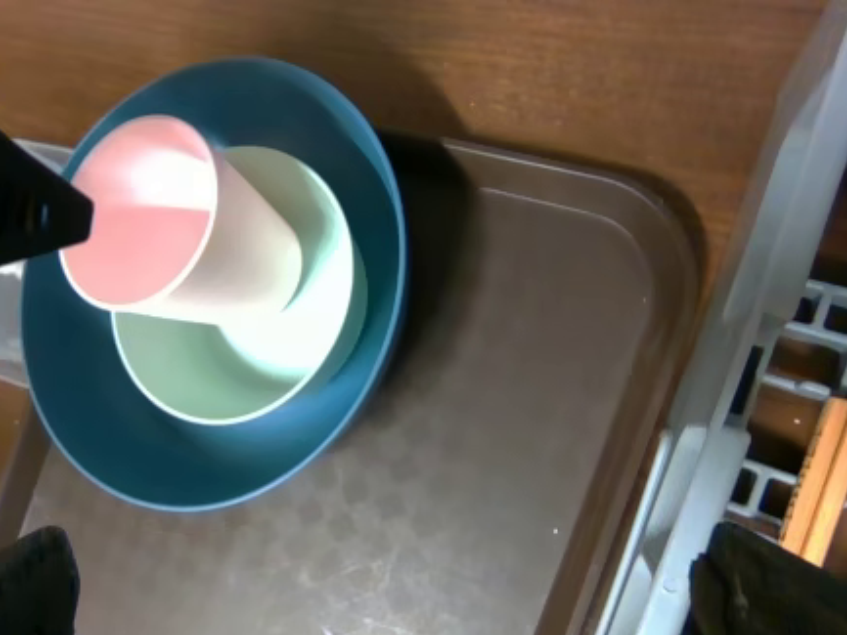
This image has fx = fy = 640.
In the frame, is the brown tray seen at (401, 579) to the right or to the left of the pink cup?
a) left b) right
b

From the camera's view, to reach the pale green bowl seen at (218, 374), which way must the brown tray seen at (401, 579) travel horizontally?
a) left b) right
a

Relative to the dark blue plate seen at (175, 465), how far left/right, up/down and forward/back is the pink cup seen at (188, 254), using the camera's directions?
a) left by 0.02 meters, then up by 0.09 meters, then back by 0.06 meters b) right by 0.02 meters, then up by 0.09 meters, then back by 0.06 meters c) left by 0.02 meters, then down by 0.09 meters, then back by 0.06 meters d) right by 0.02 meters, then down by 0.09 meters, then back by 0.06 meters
b

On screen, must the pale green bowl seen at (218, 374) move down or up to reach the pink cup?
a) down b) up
b

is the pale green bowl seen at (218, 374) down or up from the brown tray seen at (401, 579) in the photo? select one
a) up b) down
a

